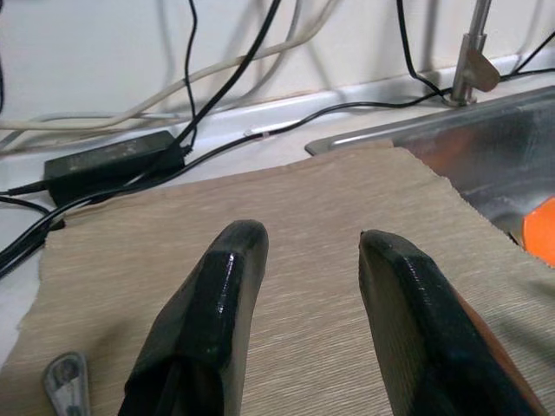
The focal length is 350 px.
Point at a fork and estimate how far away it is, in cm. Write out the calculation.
Pixel: (65, 385)
Endpoints: (44, 386), (87, 383)
Size in pixels = sqrt((87 - 44)**2 + (386 - 383)**2) = 43 px
Real size ~ 2.4 cm
Depth = focal length * real size / size in pixels = 350 * 2.4 / 43 = 19.5 cm
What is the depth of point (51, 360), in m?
0.200
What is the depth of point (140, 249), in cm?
27.6
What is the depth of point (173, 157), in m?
0.377
